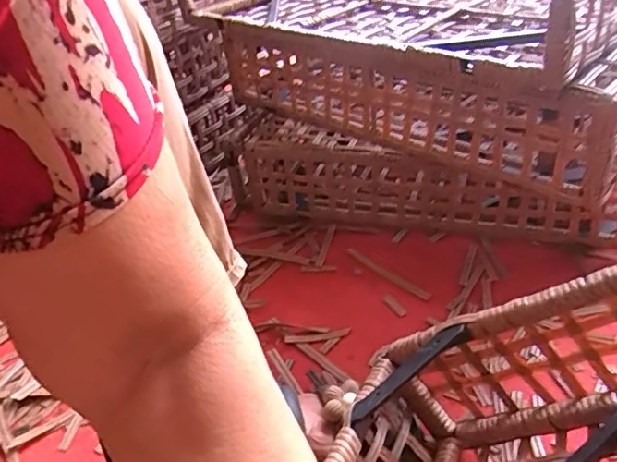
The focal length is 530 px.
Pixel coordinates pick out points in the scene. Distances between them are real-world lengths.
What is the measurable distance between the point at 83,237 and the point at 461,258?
67.7 cm

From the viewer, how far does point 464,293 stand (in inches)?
29.24

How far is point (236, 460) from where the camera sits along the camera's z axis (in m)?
0.233

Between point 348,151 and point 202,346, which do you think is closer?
point 202,346

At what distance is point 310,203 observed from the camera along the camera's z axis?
2.891 ft

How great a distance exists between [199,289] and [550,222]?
682 millimetres

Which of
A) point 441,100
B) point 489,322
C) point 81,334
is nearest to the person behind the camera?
point 81,334

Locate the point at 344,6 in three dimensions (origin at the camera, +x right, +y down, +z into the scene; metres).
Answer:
(0.060, -0.365, 0.844)

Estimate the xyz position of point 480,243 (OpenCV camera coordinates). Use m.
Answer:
(0.269, 0.019, 0.806)

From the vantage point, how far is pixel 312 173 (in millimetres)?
856

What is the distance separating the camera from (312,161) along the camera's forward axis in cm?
84.4

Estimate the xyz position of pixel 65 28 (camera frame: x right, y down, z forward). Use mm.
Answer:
(-74, -63, 168)

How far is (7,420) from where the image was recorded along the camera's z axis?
669mm

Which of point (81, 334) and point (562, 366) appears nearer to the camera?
point (81, 334)

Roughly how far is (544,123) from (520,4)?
380mm

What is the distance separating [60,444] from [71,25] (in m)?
0.592

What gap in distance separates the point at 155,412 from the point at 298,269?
0.622m

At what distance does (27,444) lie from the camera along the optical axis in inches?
25.21

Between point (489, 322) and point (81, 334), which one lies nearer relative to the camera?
point (81, 334)

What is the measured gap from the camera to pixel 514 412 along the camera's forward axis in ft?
1.692

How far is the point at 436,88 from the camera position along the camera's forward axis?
61.9 cm

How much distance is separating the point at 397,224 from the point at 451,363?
35.6 centimetres

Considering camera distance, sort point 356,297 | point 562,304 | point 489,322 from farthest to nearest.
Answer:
point 356,297
point 489,322
point 562,304
